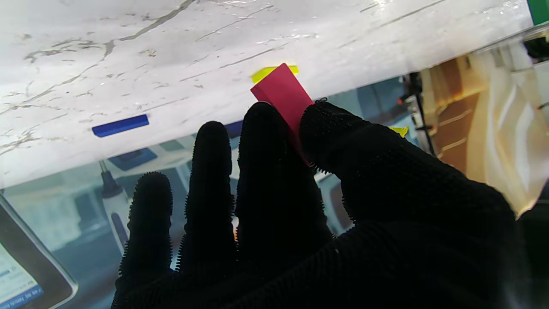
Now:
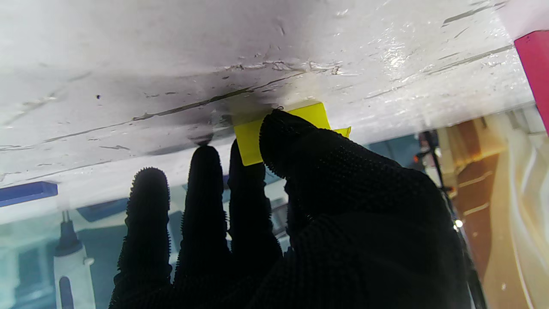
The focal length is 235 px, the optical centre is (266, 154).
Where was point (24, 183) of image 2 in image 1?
[138, 114]
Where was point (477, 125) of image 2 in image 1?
[460, 65]
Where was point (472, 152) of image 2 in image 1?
[453, 92]
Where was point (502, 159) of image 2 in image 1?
[482, 97]
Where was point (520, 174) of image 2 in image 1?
[498, 110]
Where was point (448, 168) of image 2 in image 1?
[430, 108]
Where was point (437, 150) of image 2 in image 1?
[421, 92]
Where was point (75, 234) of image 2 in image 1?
[115, 181]
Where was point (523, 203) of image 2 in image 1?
[498, 137]
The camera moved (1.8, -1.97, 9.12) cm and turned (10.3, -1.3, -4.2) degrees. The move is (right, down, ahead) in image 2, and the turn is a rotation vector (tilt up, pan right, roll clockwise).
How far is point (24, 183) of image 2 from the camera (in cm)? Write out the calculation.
Match in image 1: (138, 114)
Lens distortion: small
With the camera's turn undone = (138, 114) rotated by (-10.3, 1.3, 4.2) degrees = (149, 148)
Disparity in x = 149 - 24 = 125 px
Pixels from centre = 149 - 266 = -117 px
Depth = (focal length × move right - pixels from centre × move ahead) / disparity = (235 × 1.8 - (-117) × 9.12) / 125 = (423 - (-1067.04)) / 125 = 1490.04 / 125 = 11.9 cm
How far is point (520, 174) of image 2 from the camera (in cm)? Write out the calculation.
Match in image 1: (498, 110)
Lens distortion: small
With the camera's turn undone = (498, 110) rotated by (-10.3, 1.3, 4.2) degrees = (507, 170)
Disparity in x = 507 - 520 = -13 px
Pixels from centre = 507 - 266 = 241 px
Depth = (focal length × move right - pixels from centre × move ahead) / disparity = (235 × 1.8 - 241 × 9.12) / (-13) = (423 - 2197.92) / (-13) = -1774.92 / (-13) = 136.5 cm
